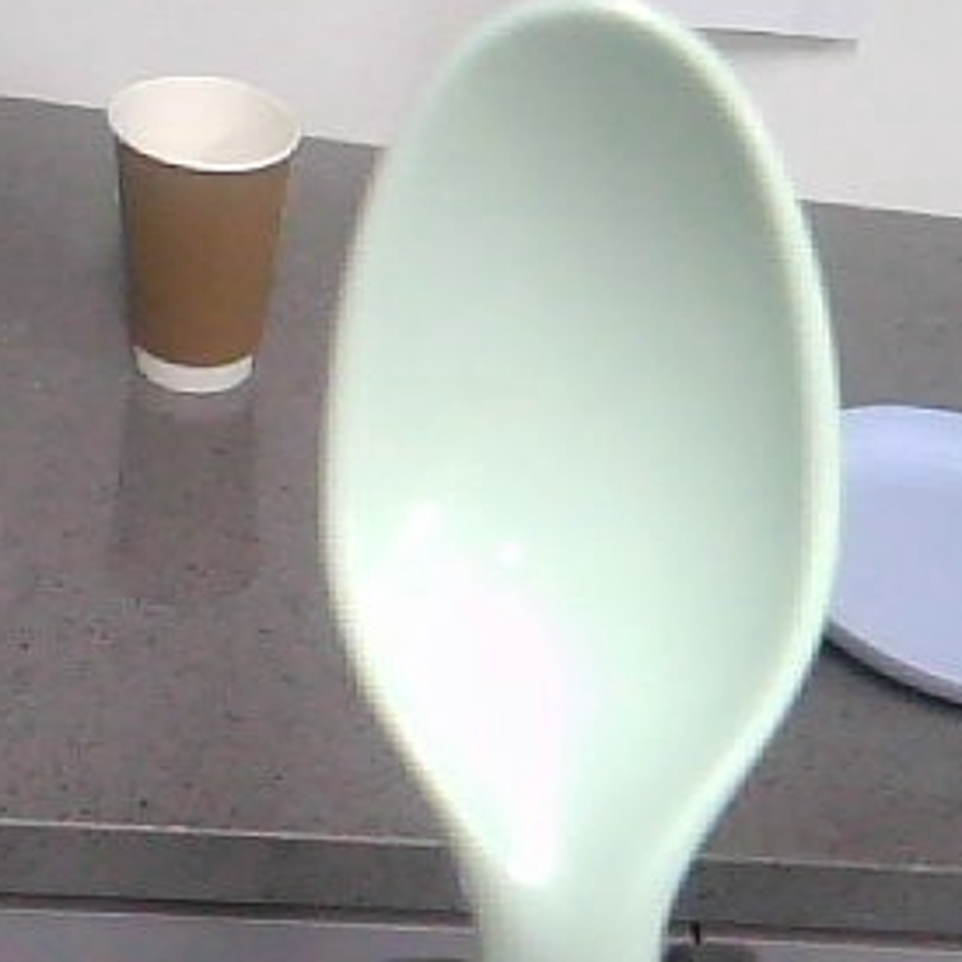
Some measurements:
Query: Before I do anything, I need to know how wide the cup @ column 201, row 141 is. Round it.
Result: approximately 7cm
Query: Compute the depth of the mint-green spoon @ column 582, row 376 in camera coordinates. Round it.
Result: approximately 13cm
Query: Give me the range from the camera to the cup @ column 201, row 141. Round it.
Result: approximately 84cm
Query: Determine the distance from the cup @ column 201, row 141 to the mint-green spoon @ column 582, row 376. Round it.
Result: approximately 76cm
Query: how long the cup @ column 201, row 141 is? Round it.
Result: approximately 15cm
